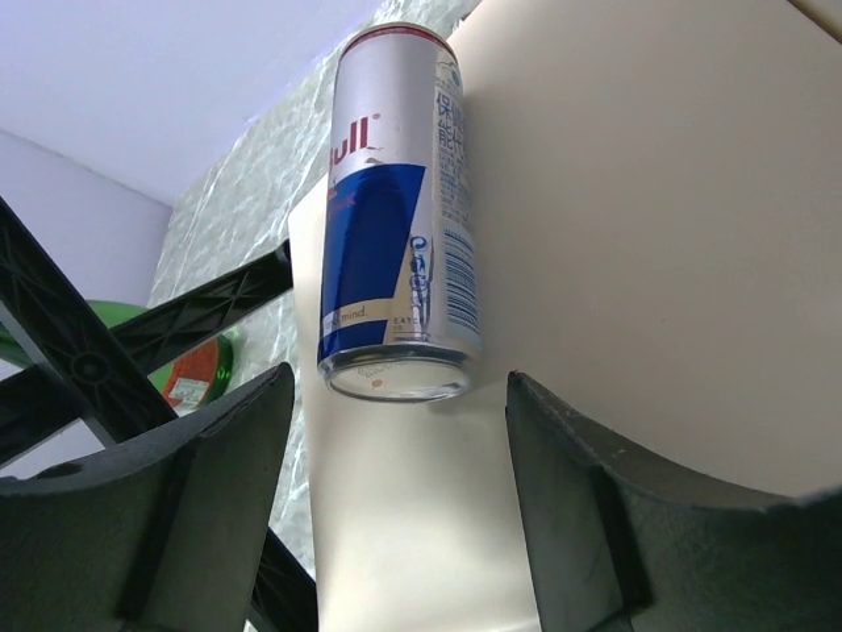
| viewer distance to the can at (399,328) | 14 cm |
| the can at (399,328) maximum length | 13 cm |
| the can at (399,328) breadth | 4 cm |
